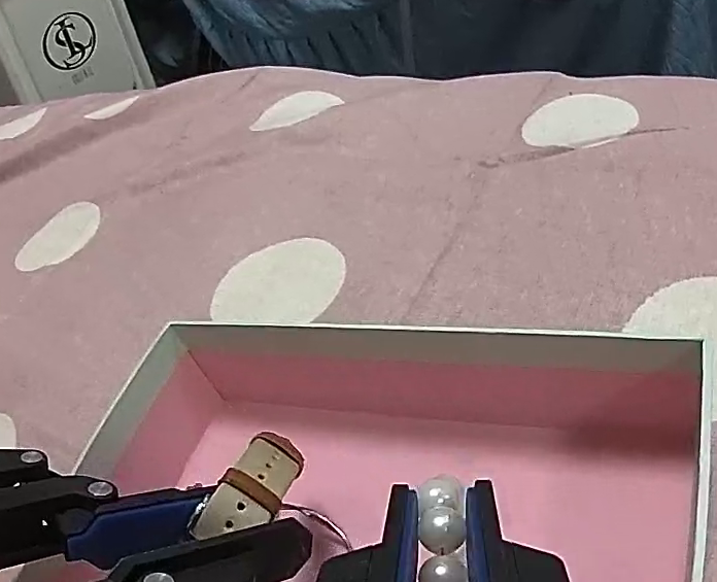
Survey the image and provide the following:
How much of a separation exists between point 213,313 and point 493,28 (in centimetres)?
63.4

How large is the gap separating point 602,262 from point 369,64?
2.895 feet

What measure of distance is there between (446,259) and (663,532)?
0.161 m

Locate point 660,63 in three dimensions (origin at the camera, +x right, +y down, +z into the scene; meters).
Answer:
(0.389, -0.311, 0.731)

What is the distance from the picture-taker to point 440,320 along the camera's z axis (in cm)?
26.3

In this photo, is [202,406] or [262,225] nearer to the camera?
[202,406]

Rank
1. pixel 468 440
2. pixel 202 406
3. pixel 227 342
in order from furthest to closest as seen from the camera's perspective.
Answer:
pixel 202 406 → pixel 227 342 → pixel 468 440

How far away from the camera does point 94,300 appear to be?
1.127 ft

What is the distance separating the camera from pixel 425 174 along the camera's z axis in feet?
1.128

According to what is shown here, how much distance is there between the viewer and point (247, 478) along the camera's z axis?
0.552 feet

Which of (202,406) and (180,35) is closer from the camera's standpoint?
(202,406)

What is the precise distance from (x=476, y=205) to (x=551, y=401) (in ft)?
0.461

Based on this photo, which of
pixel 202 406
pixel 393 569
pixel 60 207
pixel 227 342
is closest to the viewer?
pixel 393 569

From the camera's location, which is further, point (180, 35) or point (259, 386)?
point (180, 35)

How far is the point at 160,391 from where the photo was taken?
238mm

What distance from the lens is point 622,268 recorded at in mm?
248

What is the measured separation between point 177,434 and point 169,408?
0.012 meters

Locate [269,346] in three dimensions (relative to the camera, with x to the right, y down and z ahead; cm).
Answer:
(-3.3, 2.0, 23.1)

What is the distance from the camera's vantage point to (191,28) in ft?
5.414

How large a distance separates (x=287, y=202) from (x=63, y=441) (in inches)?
7.06

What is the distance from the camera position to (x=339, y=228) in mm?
331

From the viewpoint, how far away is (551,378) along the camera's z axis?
7.40 inches

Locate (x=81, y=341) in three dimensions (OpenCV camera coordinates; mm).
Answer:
(-150, 25, 318)
